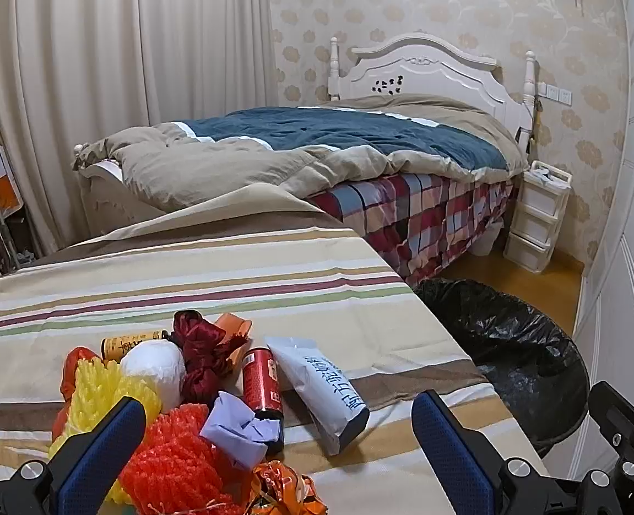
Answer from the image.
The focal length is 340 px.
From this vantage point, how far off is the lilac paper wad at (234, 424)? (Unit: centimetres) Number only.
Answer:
13.9
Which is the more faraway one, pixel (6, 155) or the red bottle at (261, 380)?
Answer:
pixel (6, 155)
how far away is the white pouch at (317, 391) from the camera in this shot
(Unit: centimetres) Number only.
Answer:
17.9
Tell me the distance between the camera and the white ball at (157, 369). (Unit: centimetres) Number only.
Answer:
16.7
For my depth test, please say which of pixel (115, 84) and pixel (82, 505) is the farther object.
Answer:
pixel (115, 84)
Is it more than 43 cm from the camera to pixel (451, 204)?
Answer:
yes
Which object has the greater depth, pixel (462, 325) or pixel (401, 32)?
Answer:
pixel (401, 32)
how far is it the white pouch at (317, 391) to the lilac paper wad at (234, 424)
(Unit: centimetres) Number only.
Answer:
5.5
